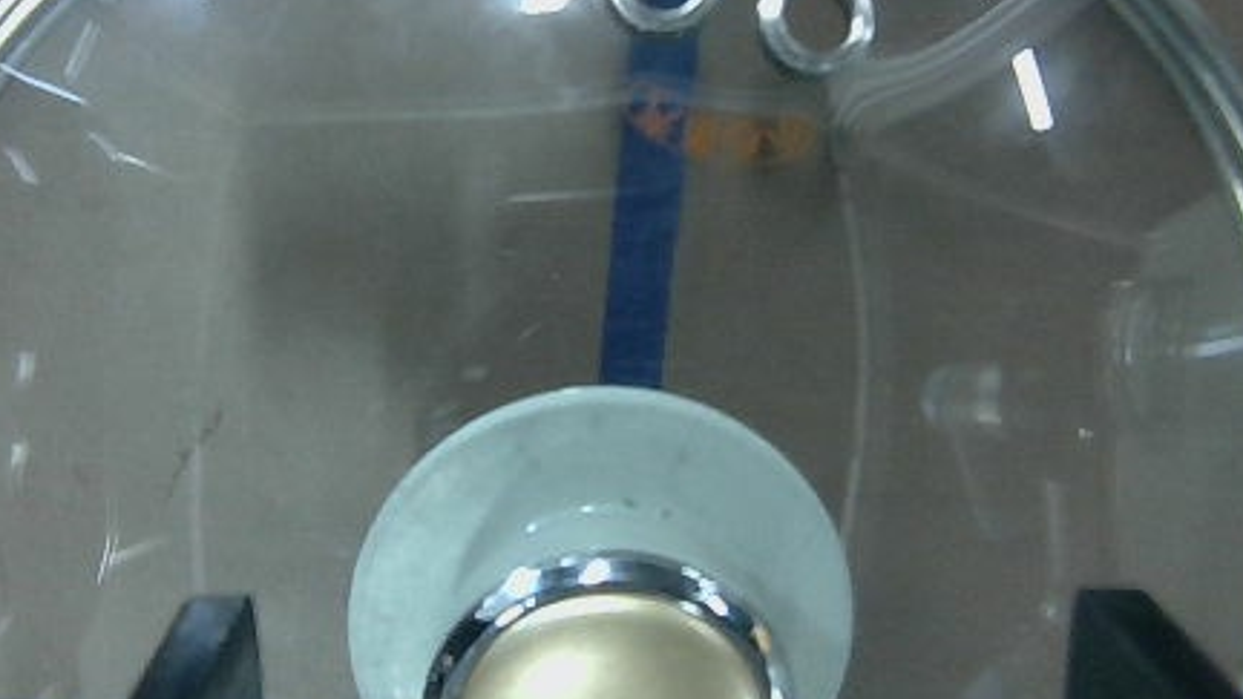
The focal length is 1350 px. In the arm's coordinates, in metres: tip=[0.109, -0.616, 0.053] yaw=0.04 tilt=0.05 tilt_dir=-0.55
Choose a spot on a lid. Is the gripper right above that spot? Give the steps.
Lid: at (499, 76)
Where the gripper would land: (661, 635)
Gap right in the image: about -0.019 m
Gap up in the image: about 0.062 m
Image right, in the arm's axes = (cos(yaw), sin(yaw)) = (cos(0.04), sin(0.04)) = (0.999, 0.040)
Image up, in the arm's axes = (-sin(yaw), cos(yaw)) = (-0.040, 0.999)
Move = gap right * image right + gap up * image up = -0.019 * (0.999, 0.040) + 0.062 * (-0.040, 0.999) = (-0.021, 0.061) m
New position = tip + move = (0.109, -0.616) + (-0.021, 0.061) = (0.088, -0.555) m
Distance to move = sqrt((-0.021)^2 + 0.061^2) = 0.065 m
Lined up (within 0.02 m)? 0.065 >= 0.02, so no
